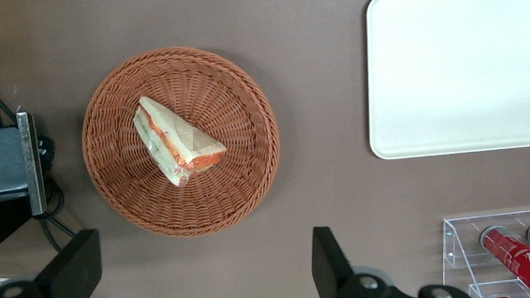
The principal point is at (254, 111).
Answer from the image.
Question: Please state where the small triangular white-bread sandwich is relative to the camera as three numbers (x, y, z) in centimetres, using axes x right, y down, z forward.
Answer: -10.2, 3.9, 48.2

